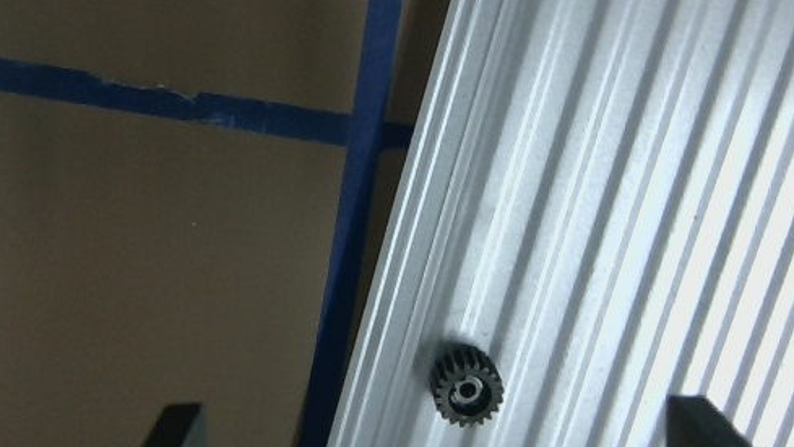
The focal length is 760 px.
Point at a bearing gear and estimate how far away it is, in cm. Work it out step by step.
Pixel: (463, 381)
Edges: (453, 346), (478, 423)
Span in pixels = sqrt((478 - 453)^2 + (423 - 346)^2) = 81 px
Actual span ≈ 2.4 cm
Distance = focal length * actual span / span in pixels = 760 * 2.4 / 81 = 22.5 cm
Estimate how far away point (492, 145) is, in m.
0.23
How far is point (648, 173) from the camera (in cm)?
23.4
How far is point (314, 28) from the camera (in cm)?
22.5
